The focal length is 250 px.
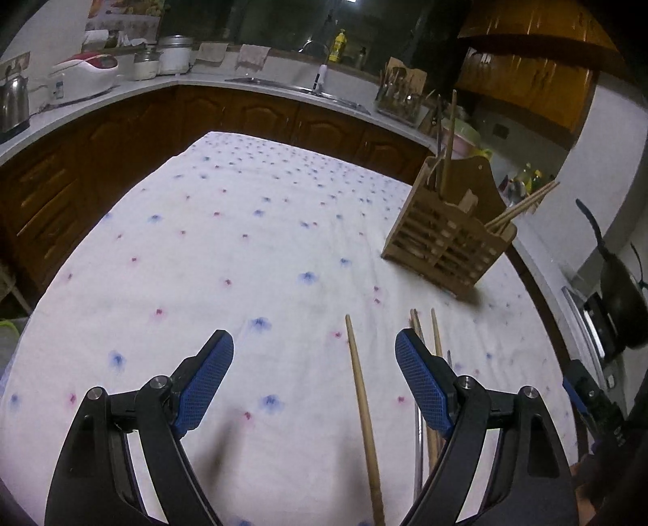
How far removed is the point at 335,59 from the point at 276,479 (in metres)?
1.871

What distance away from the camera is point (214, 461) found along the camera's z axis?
0.121 metres

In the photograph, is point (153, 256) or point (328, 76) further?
point (328, 76)

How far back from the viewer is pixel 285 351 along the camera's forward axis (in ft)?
0.662

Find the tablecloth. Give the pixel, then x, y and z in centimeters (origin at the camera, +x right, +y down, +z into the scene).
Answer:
(203, 251), at (-11.6, -1.5, 24.9)

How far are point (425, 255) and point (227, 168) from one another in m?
0.344

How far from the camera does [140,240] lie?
229 mm

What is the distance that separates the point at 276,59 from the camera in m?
1.247

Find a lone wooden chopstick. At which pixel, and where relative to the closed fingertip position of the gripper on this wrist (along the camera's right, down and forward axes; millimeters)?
[363,409], offset (43, 85, 50)

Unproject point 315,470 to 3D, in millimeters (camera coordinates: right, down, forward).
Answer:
(3, 148, 135)

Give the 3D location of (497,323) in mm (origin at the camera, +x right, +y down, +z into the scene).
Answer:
(291, 91, 306)

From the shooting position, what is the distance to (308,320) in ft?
0.755

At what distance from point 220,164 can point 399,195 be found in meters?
0.373

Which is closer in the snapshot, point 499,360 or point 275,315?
point 275,315

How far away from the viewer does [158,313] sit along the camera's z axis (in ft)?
0.607

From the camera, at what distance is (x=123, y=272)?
197 millimetres

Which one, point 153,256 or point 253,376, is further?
point 153,256

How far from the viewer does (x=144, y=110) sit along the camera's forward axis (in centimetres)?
80.8

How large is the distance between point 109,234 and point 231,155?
0.290 meters
